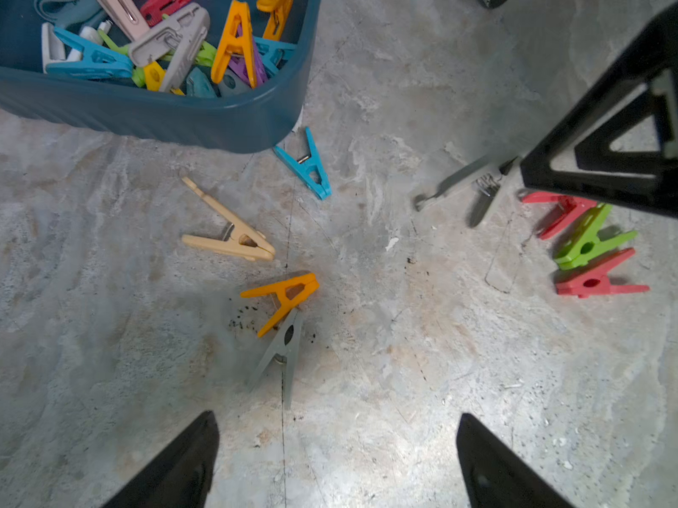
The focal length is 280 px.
**Question:** Who is nearer to the camera, the surface at [283, 74] or the surface at [584, 394]?
**Answer:** surface at [283, 74]

**Question:** How far is the surface at [574, 203] from where the picture was taken (cm)? No need to be exact. Number only.
**Answer:** 20

**Question:** Depth estimate for the surface at [88, 345], please. Use cm. No need to be exact. Number only.
**Answer:** 18

**Question:** So how far away from us is the surface at [82, 301] in this picture (cm)? No need to be exact. Number only.
**Answer:** 18

**Question:** Please determine how far apart the surface at [584, 394] and the surface at [574, 203] are. Use cm. No need to be exact. Number only.
**Answer:** 12

